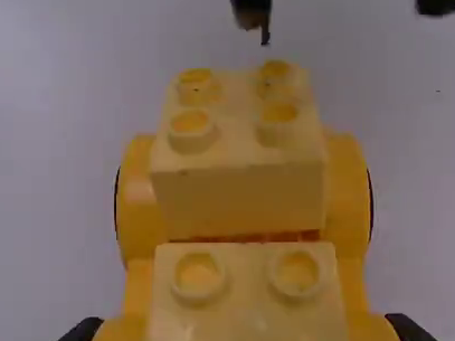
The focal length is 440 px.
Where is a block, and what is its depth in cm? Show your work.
Position in the image: (239, 153)
Opposite edges: (151, 156), (324, 143)
Size in the image = √((324 − 151)² + (156 − 143)²) = 173 px
Physical size ≈ 3.1 cm
Distance = focal length × physical size ÷ size in the image = 440 × 3.1 ÷ 173 = 7.9 cm
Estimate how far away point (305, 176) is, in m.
0.08
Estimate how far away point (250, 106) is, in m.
0.09
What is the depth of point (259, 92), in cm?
8.9
